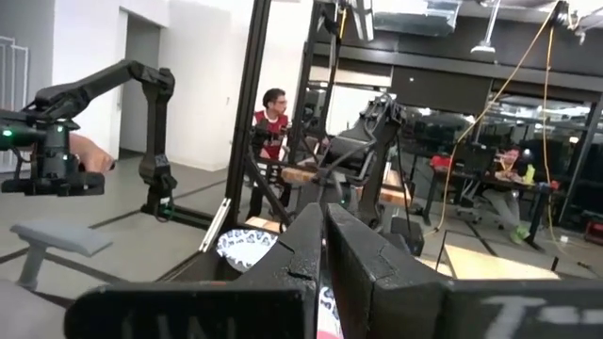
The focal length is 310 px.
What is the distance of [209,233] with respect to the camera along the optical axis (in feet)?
2.488

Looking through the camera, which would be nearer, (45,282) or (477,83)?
(45,282)

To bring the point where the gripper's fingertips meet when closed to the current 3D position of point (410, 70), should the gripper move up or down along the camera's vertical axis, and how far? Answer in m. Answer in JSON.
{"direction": "up", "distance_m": 1.175}

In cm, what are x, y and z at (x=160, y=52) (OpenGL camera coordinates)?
(-181.4, 150.8, -396.9)

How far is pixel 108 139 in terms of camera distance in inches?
151.12

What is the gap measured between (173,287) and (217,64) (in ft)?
13.524

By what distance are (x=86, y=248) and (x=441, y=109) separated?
3.749 meters

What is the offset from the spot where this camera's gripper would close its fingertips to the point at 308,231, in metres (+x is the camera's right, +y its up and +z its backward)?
(-0.008, 0.002, 0.029)

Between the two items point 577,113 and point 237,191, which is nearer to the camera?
point 237,191

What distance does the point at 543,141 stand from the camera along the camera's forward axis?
3.450 meters

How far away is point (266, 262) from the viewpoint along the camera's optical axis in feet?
0.212

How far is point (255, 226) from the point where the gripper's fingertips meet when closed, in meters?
0.788

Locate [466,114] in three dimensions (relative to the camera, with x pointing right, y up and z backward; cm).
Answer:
(196.4, 62.3, -355.9)

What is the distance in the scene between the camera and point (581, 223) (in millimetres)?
3421

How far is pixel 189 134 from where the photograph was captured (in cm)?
404.7

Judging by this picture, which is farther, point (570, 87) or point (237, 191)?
point (570, 87)

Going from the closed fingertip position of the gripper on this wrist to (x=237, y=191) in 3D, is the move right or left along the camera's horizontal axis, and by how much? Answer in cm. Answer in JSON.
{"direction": "left", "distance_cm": 17.4}

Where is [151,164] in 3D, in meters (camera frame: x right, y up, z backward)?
(-0.409, 0.009, -0.841)

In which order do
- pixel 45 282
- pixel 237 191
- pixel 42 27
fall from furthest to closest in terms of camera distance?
pixel 42 27 → pixel 45 282 → pixel 237 191

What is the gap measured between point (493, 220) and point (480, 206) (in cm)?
20.3

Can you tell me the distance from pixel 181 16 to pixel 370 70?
8.144 ft

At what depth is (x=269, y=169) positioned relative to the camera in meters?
1.855

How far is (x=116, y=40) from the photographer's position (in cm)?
360.3

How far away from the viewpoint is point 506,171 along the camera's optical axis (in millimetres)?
3183

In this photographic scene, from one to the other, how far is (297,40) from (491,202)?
9.247ft

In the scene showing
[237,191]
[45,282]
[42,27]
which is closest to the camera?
[237,191]

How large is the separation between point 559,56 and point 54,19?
5304 mm
